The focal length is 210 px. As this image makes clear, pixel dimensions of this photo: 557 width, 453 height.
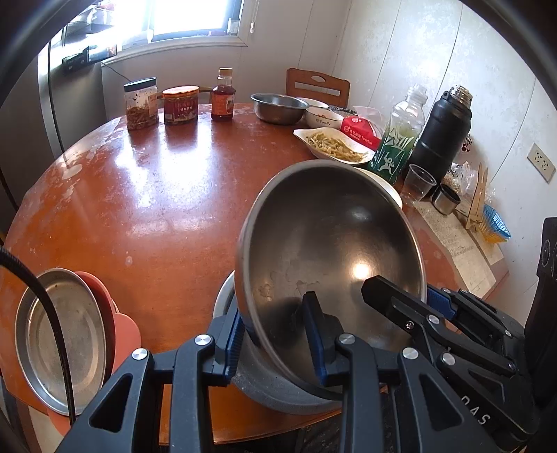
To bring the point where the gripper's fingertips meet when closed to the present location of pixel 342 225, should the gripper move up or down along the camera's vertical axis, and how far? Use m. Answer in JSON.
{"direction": "up", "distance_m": 0.046}

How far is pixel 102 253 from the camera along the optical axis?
7.92 inches

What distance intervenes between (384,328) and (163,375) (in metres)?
0.121

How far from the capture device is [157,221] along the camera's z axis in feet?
0.814

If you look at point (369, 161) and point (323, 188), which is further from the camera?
point (369, 161)

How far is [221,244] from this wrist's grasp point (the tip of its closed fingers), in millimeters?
134

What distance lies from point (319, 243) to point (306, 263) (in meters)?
0.015

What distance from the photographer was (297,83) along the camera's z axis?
99.2 cm

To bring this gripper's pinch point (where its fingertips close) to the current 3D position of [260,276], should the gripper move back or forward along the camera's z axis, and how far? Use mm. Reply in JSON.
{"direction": "back", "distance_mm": 28}

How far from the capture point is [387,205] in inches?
4.77

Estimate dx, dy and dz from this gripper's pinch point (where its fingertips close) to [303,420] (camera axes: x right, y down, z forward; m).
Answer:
(0.024, 0.120, 0.008)

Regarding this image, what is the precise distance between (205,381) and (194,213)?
0.787 feet

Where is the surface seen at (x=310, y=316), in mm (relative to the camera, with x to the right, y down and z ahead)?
(16, 34, 94)

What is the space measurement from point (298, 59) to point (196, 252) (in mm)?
1462

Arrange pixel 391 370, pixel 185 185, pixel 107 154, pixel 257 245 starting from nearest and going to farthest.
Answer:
1. pixel 391 370
2. pixel 257 245
3. pixel 185 185
4. pixel 107 154

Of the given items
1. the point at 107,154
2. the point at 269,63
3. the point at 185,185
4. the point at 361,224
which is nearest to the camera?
the point at 361,224

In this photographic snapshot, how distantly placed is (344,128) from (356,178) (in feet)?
1.488

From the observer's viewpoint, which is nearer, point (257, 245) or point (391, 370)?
point (391, 370)

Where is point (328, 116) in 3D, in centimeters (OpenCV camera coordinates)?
(15.2, -37.3, 53.5)

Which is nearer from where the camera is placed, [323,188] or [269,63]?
[323,188]

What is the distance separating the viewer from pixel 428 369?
0.052 m

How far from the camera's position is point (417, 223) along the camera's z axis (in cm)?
34.4

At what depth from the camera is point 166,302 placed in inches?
7.36

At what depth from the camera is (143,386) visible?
0.049 metres

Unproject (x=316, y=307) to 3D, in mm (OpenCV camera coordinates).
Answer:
(20, 32, 100)

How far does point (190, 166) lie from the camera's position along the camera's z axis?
13.24 inches

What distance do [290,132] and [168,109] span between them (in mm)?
327
